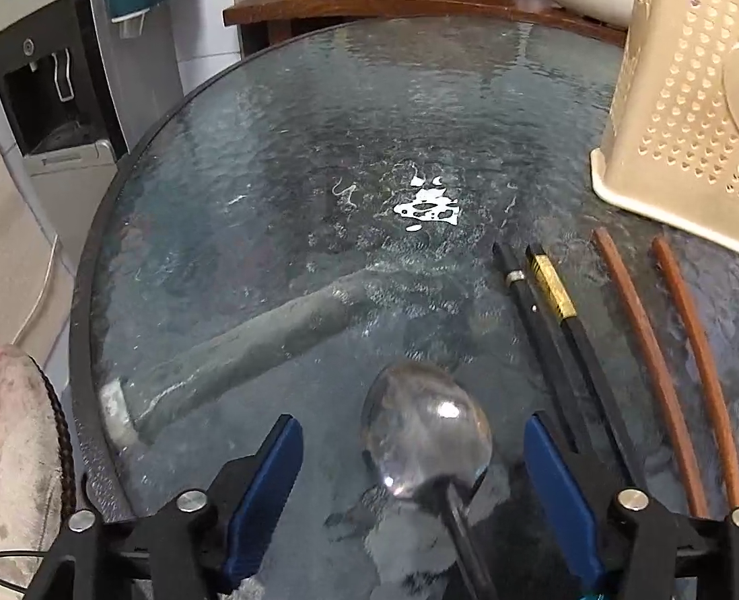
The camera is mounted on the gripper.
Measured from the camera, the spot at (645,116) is 15.4 cm away.
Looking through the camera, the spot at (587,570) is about 5.6 cm away.
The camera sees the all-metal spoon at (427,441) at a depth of 11.2 cm.
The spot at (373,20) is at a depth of 46.2 cm.
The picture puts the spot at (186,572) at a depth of 5.4 cm.
